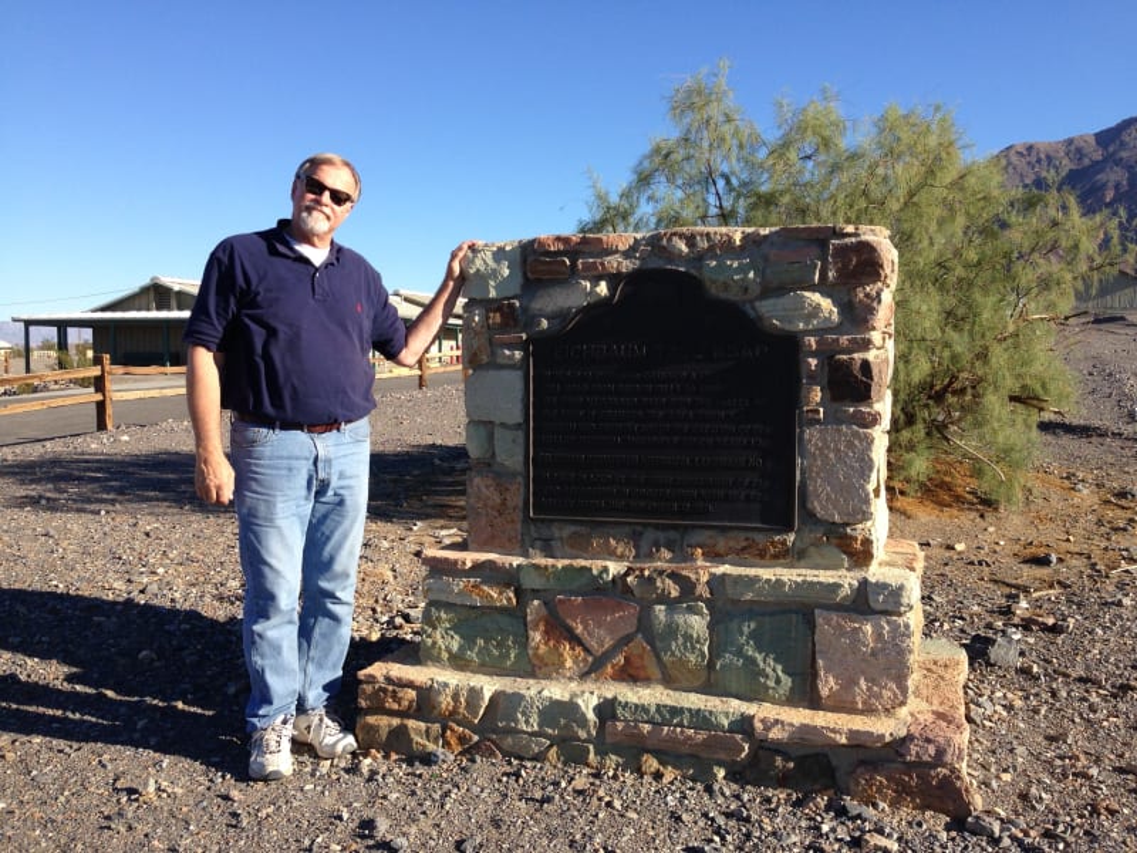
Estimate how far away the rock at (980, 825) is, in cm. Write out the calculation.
Edge pixels: (965, 821), (1001, 830)
Actual span ≈ 11.4 cm
Span in the image = √((1001 − 965)² + (830 − 821)²) = 37 px
Focal length ≈ 940 px
Depth = focal length × actual span / span in the image = 940 × 11.4 / 37 = 289.6 cm
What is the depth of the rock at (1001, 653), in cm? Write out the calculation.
Edge pixels: (987, 651), (1020, 651)
Actual span ≈ 15.1 cm
Span in the image = 1020 − 987 = 33 px
Depth = focal length × actual span / span in the image = 940 × 15.1 / 33 = 430.1 cm
